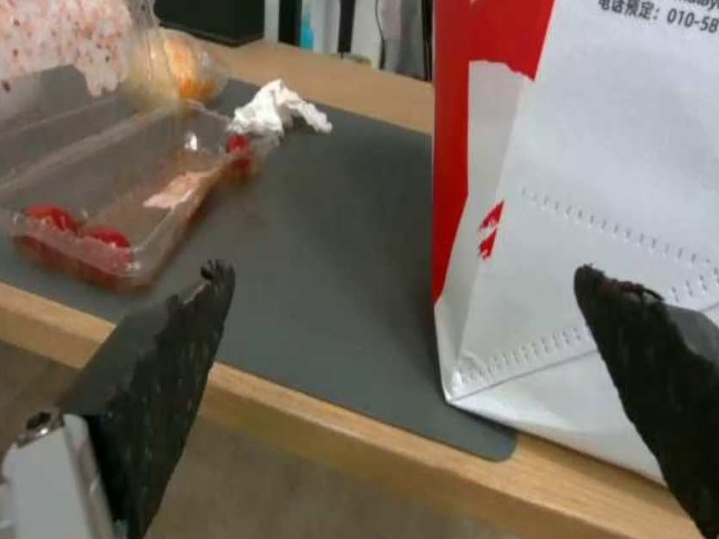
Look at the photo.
depth of point <699, 305>
Round it.
0.17 metres.

How far off is point <284, 314> from point <234, 336>? Round it.
0.03 metres.

point <234, 336> further from lens than point <365, 522>
No.

What's the distance to point <284, 314> from the camera position? Round it.
0.27 metres.

Can you tell me which is farther away, point <260, 521> or point <514, 342>?
Point <260, 521>.

Give the 3D distance separating point <153, 199> and point <365, 522>. Round it.
0.85 metres.

how far is it point <514, 342> to point <260, 521>
Round it.
0.92 metres.

does point <153, 199> exceed 0.8 metres in distance from the camera
No.

